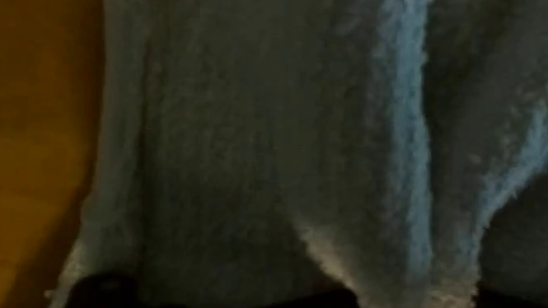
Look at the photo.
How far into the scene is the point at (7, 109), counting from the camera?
approximately 6 in

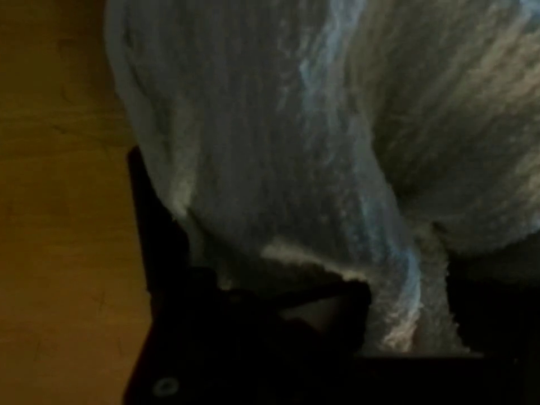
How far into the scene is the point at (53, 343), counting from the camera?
approximately 12 in

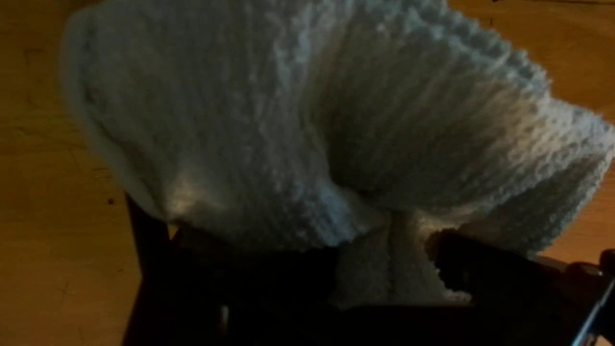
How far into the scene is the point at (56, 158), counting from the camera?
approximately 9 in

